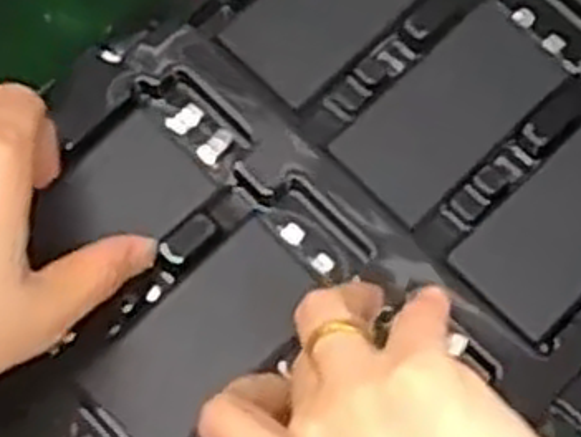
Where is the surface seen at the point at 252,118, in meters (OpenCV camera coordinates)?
(-0.014, -0.036, 0.424)

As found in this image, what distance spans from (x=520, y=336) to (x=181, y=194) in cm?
12.8

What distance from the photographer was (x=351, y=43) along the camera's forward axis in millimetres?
430

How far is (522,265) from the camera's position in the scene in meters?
0.400

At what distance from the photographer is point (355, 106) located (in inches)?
16.62

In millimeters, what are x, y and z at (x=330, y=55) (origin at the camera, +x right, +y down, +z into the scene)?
(15, -59, 429)

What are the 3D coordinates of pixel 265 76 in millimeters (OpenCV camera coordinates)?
(-9, -52, 430)

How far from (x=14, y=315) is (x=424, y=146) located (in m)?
0.155

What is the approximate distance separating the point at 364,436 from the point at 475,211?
13.2 cm

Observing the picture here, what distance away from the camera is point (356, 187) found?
1.356 ft

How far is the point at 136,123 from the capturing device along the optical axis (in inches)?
16.63

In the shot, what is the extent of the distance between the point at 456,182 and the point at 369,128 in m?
0.037

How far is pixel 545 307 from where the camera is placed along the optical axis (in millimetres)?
394

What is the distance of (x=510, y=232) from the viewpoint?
1.327ft

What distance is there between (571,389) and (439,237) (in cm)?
6.9

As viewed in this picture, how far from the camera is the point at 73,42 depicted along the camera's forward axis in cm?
45.1

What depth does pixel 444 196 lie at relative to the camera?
16.11 inches

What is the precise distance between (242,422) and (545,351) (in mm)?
110
